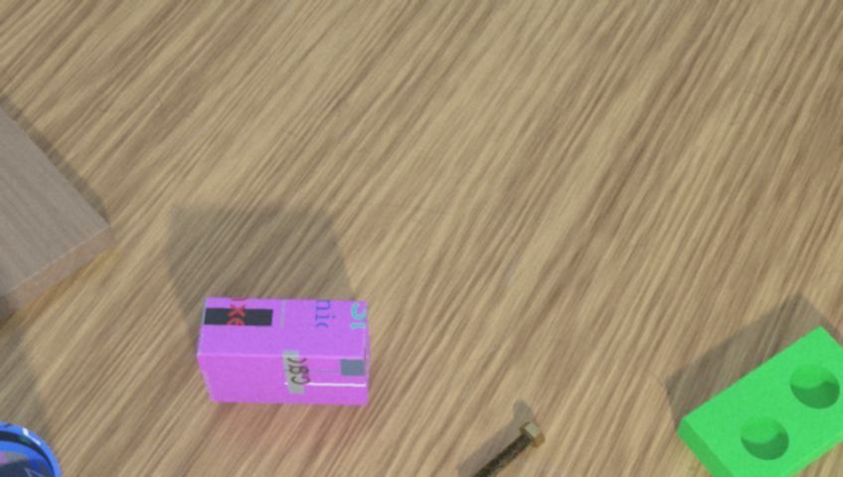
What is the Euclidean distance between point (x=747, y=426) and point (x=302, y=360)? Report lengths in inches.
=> 6.8
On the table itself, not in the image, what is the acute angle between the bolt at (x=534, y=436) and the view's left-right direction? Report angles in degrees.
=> 42
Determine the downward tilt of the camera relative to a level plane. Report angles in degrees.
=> 56
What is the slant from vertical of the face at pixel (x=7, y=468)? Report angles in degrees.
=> 7
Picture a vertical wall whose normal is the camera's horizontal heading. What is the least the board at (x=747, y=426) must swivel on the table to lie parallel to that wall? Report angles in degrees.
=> 34
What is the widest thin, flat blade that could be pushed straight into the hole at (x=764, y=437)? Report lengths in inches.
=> 0.7
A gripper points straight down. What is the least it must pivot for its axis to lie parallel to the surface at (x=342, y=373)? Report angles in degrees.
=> 0
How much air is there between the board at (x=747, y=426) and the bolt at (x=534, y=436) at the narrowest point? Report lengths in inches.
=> 2.1
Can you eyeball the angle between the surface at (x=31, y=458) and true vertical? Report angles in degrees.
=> 6
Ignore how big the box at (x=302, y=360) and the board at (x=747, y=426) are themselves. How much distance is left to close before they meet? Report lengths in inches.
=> 4.8
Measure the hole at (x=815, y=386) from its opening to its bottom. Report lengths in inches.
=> 0.3
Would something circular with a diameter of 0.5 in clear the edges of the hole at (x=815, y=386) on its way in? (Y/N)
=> Y.
